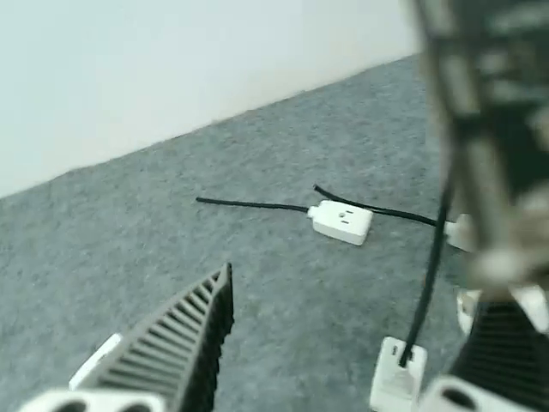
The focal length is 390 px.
### Give me the direct distance from the small white block @ (399, 378) to the lone socket @ (343, 221). Report lengths in inches. Format: JSON
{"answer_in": 5.5}

### Tell me whether the small white block @ (399, 378) is closer to the camera than the lone socket @ (343, 221). Format: JSON
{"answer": true}

### which one closer to camera, point (389, 30) or point (178, 190)? Format: JSON
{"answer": "point (178, 190)"}

### Calculate the distance from point (140, 237) to point (498, 333). Report lengths in inches. Format: JSON
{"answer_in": 14.2}

### Less than 2.4 in between the lens and point (498, 333)? Format: JSON
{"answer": false}

### Given 10 in, is point (128, 87) nearer the camera than that? Format: JSON
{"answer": false}

### Estimate how far from the lens point (136, 26) is. Report lengths in inches. Format: JSON
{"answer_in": 15.6}

### Find the distance between point (391, 150) and the camera. Report lengths in inches. Format: JSON
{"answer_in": 17.0}

